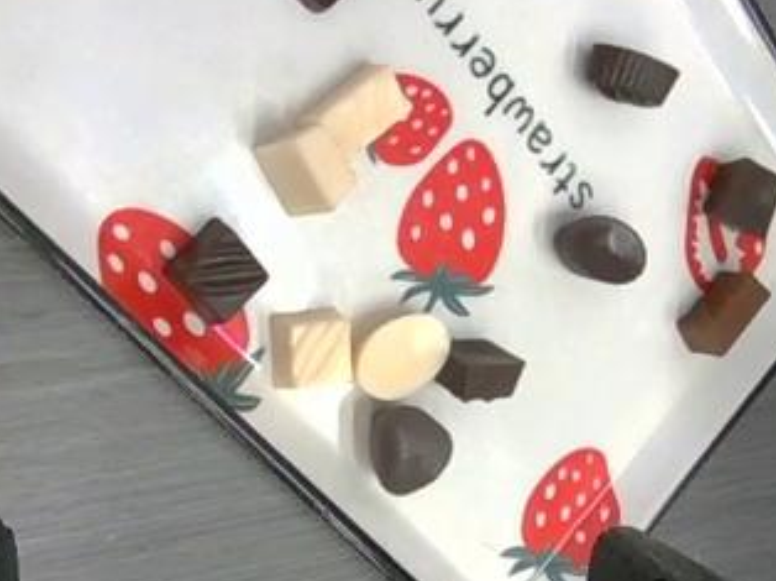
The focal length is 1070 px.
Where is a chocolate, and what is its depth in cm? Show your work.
Pixel: (218, 275)
Edges: (188, 244), (246, 302)
Size in pixels = √((246 - 188)² + (302 - 244)²) = 82 px
True size ≈ 2.7 cm
Distance = focal length · true size / size in pixels = 1070 · 2.7 / 82 = 35.2 cm
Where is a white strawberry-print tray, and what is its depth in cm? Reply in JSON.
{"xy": [102, 48], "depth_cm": 33.2}
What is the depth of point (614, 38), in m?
0.41
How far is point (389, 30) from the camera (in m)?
0.37
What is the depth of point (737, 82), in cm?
43.8
